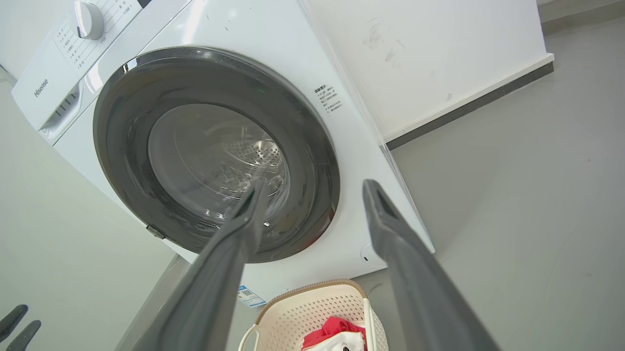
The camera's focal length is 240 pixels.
Which is more close to camera, point <233, 86> or point <536, 183>? Format: JSON
Answer:
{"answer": "point <233, 86>"}
closer to camera: point <119, 328> or the door seen at <215, 156>? Format: JSON
Answer:
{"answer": "door seen at <215, 156>"}
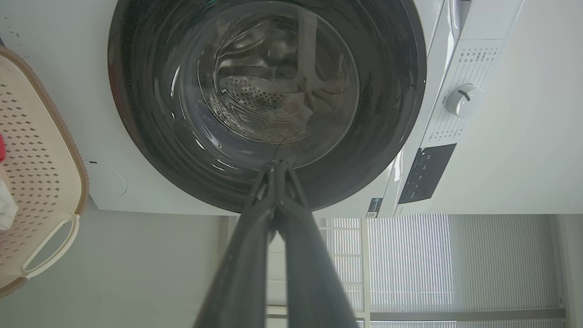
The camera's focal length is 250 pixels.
Which is more close to camera, the door seen at <388, 105> or point <395, 198>? Format: JSON
Answer:
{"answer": "door seen at <388, 105>"}
closer to camera: the control dial seen at <464, 100> or point <188, 13>? Format: JSON
Answer:
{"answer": "point <188, 13>"}
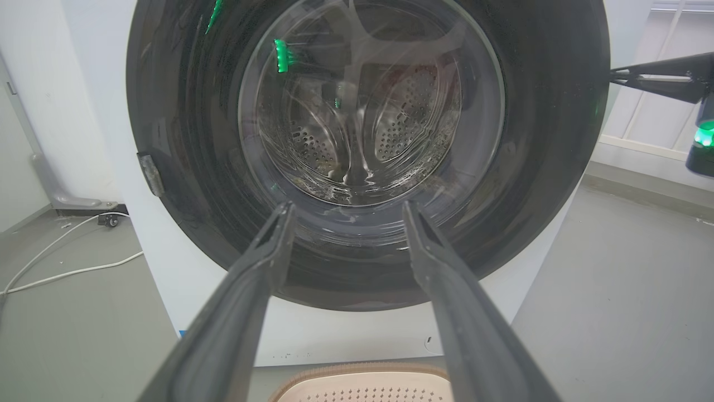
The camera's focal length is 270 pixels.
Which is more close to camera, point <117, 314> or the washing machine door seen at <184, 140>? Format: JSON
Answer:
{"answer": "washing machine door seen at <184, 140>"}
closer to camera: point <637, 169> or point <125, 310>? Format: JSON
Answer:
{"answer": "point <125, 310>"}
